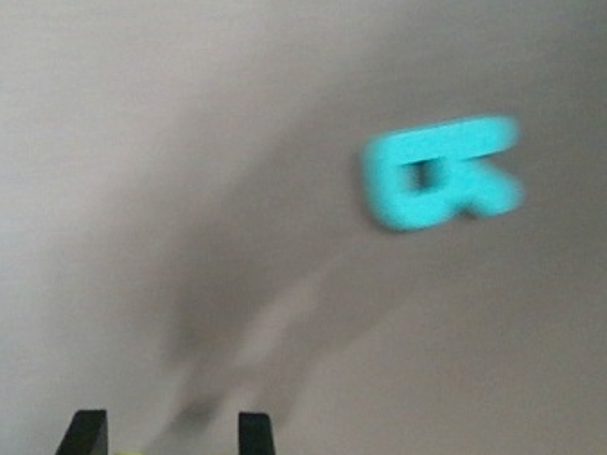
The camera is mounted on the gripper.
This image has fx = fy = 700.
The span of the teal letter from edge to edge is 1.3 inches.
